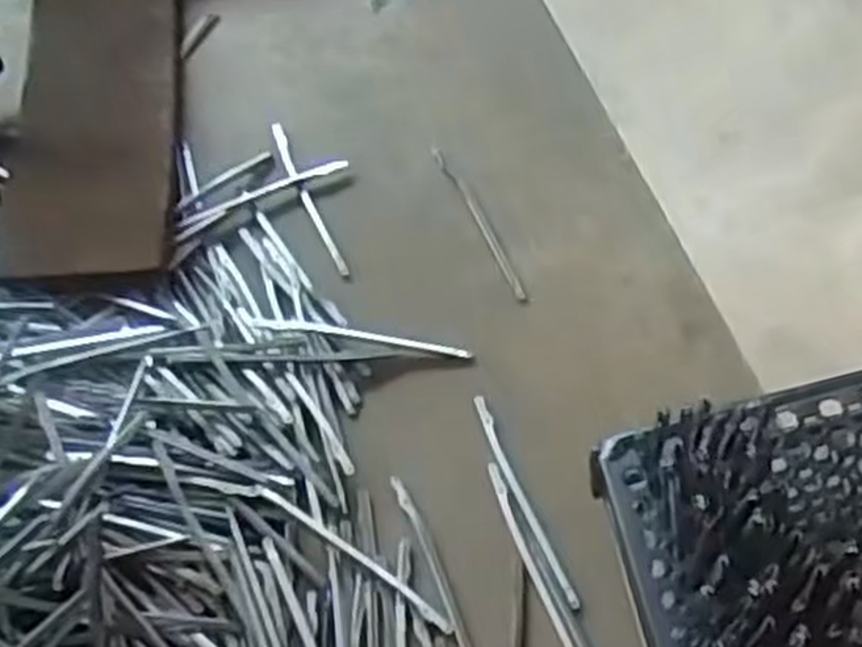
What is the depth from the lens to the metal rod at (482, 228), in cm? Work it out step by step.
Edges: (436, 147), (527, 301)
Physical size across the line of sight ≈ 9.3 cm
Apparent size = √((527 - 436)² + (301 - 147)²) = 179 px
Focal length ≈ 1040 px
Distance = focal length · physical size / apparent size = 1040 · 9.3 / 179 = 54.0 cm
